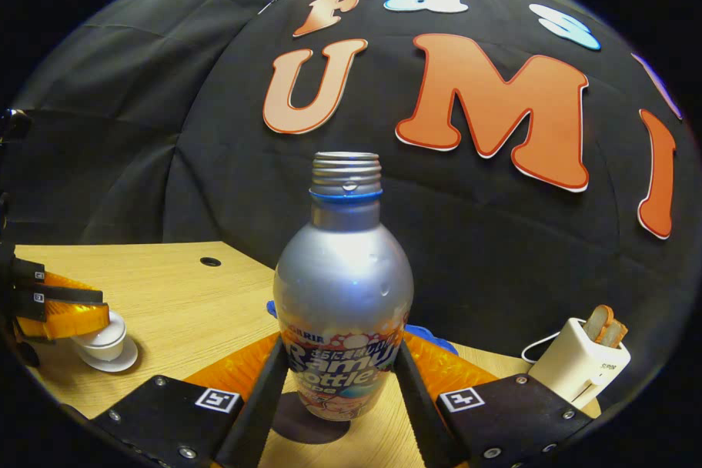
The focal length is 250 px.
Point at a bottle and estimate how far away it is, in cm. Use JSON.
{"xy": [345, 289], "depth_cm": 8.1}
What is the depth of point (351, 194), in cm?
8.3
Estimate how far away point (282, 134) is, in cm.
55.0
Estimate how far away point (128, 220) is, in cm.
68.4
